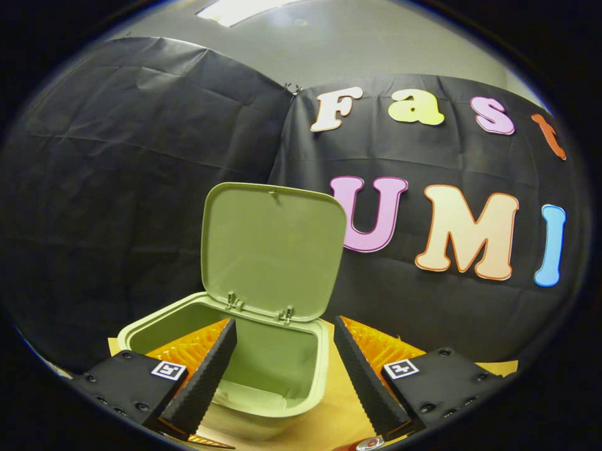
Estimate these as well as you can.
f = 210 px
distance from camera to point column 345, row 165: 77cm
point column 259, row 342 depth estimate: 25cm
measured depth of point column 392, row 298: 56cm
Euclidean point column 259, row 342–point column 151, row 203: 75cm
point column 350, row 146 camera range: 77cm
